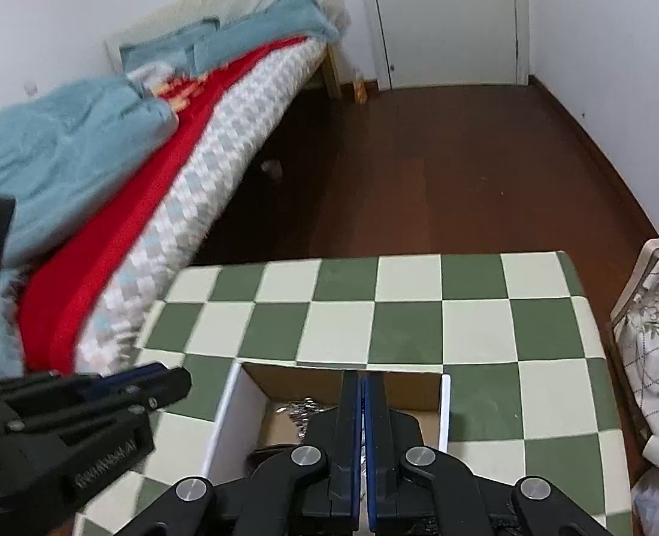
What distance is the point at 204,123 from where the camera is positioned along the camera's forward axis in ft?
2.806

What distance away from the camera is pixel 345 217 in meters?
1.219

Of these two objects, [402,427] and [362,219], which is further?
[362,219]

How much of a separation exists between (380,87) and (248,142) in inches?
57.81

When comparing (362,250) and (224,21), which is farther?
(224,21)

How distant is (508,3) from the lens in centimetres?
144.8

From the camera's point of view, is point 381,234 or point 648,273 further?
point 381,234

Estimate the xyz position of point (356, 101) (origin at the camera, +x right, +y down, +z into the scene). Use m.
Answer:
(0.137, -0.951, 1.960)

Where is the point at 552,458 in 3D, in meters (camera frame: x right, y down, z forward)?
(0.184, 0.159, 0.237)

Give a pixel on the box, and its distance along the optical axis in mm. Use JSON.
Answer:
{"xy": [230, 419], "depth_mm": 278}

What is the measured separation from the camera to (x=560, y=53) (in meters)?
1.260

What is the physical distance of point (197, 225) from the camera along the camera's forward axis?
25.63 inches

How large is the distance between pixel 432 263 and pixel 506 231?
73.5cm

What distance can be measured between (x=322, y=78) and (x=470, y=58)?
0.873 metres

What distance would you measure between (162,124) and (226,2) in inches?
56.12

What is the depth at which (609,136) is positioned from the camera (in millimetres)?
1002

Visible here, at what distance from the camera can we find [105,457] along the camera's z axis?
0.090m

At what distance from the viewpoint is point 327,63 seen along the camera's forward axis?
186.4 cm
